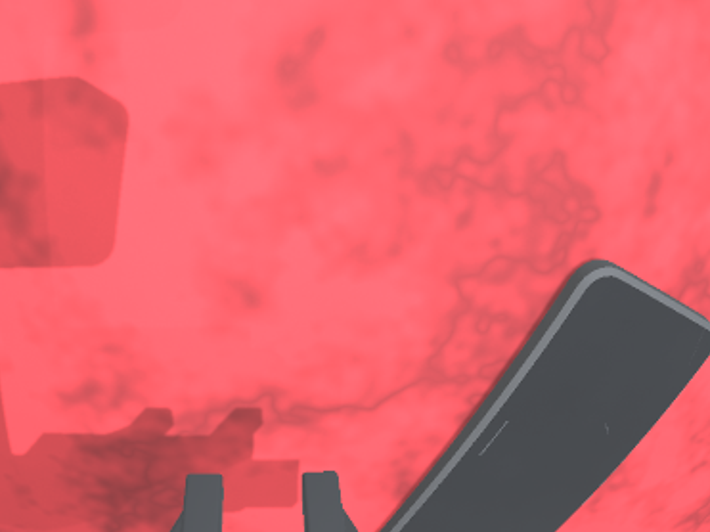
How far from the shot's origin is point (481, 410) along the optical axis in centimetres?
18.8

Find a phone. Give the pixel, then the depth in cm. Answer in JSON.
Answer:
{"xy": [550, 427], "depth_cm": 19.0}

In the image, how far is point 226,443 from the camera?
186mm

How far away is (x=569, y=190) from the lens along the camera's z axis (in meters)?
0.160

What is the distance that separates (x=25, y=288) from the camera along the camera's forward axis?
0.151m

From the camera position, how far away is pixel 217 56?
132 millimetres

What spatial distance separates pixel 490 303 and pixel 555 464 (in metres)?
0.071

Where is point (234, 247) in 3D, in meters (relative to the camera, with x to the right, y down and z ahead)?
(-0.031, -0.005, 0.155)

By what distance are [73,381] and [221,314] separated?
0.175 feet

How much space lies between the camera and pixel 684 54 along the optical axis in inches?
5.71

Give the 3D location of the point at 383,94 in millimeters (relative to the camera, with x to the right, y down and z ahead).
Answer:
(8, -41, 142)

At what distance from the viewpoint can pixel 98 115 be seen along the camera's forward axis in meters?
0.134

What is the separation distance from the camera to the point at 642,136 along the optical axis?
155mm
